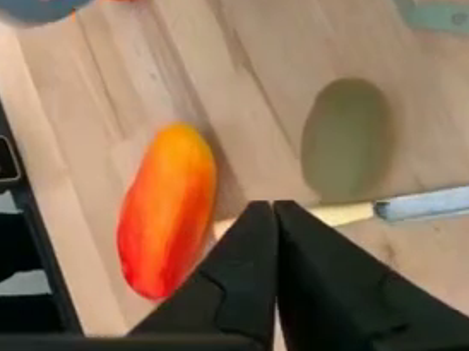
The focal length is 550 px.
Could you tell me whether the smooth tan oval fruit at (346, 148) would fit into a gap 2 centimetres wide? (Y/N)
N

